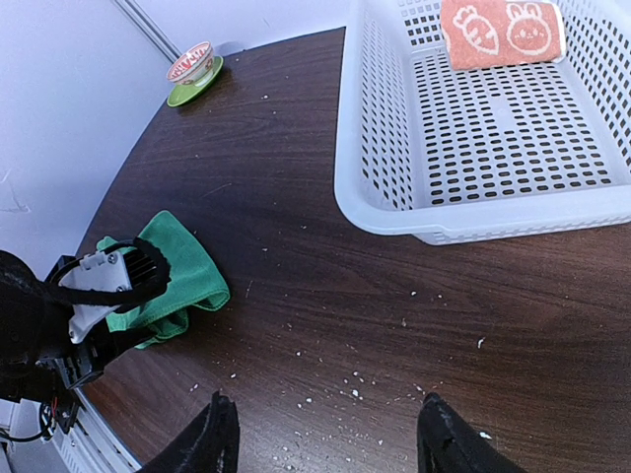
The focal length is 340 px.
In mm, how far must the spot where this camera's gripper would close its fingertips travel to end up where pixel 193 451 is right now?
43

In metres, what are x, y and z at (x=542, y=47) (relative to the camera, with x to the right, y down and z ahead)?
(0.239, -0.201, 0.265)

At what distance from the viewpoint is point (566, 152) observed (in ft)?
0.790

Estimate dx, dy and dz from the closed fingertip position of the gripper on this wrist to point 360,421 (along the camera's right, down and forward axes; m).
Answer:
(0.029, 0.088, 0.135)

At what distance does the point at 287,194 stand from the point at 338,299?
0.139m

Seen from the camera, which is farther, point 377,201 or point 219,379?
point 219,379

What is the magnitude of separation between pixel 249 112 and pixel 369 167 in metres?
0.329

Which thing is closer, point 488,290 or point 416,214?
point 416,214

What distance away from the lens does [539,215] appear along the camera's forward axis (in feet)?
0.465

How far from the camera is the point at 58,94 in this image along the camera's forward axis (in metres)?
0.513

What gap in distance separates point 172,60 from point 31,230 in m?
0.545

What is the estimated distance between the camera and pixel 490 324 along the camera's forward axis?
22.0cm

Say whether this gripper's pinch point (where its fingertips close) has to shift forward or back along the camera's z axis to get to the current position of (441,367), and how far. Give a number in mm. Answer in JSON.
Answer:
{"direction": "forward", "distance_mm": 130}

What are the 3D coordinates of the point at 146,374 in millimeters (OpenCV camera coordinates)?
(-207, 167, 337)

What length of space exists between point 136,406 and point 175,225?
0.232 m

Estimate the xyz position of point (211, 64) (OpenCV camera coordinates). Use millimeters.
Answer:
(-218, -341, 586)

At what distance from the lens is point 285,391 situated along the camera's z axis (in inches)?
10.36

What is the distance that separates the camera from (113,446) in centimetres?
30.8

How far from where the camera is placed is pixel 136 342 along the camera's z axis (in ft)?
0.846

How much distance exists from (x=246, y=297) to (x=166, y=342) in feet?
0.405

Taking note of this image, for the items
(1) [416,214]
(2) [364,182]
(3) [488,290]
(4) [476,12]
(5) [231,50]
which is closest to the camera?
(1) [416,214]

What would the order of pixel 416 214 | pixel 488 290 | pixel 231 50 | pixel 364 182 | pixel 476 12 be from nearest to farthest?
pixel 416 214
pixel 364 182
pixel 488 290
pixel 476 12
pixel 231 50

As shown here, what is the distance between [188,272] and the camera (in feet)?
1.121

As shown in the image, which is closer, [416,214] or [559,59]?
[416,214]

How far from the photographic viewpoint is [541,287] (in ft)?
0.700

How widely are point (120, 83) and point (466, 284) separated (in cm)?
81.2

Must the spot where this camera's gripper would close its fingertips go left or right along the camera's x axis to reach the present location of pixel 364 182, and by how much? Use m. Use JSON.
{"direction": "right", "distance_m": 0.026}
